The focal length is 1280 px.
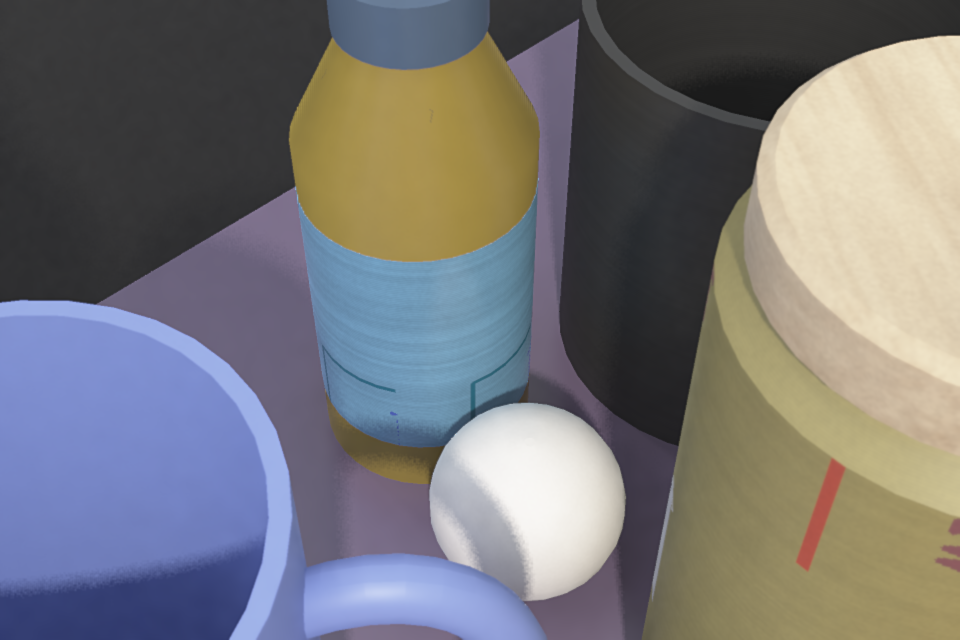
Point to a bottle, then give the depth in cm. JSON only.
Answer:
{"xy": [416, 226], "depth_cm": 24.6}

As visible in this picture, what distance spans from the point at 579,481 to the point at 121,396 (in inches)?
3.92

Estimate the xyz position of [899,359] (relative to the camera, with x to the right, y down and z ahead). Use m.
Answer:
(0.047, 0.004, 0.142)

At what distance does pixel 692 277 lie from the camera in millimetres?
275

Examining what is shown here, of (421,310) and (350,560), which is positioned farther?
(421,310)

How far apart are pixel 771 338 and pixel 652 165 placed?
10.3 centimetres

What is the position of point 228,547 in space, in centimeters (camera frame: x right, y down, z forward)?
(-4.4, 4.0, 22.7)

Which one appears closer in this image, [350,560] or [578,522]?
[350,560]

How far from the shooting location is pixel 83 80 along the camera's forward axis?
2.232 ft

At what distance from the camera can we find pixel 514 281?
27.2cm

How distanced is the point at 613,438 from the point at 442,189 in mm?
102

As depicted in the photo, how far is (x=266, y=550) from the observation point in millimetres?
164

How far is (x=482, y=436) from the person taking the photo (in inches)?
10.59

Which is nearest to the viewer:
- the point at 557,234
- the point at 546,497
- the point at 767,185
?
the point at 767,185

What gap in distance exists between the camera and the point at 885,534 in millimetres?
158

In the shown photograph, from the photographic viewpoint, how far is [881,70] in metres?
0.17

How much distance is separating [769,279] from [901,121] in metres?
0.03

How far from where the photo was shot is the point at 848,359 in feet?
0.49
